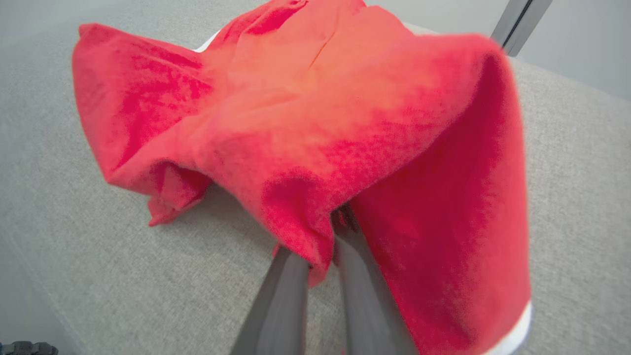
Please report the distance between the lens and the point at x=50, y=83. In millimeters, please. 243
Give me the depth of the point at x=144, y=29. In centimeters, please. 29.5
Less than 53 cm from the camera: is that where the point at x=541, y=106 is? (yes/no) yes
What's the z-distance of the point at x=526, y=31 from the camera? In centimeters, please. 52.1
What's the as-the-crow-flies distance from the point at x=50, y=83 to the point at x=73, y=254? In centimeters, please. 21.0
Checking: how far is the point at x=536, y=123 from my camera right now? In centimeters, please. 20.5
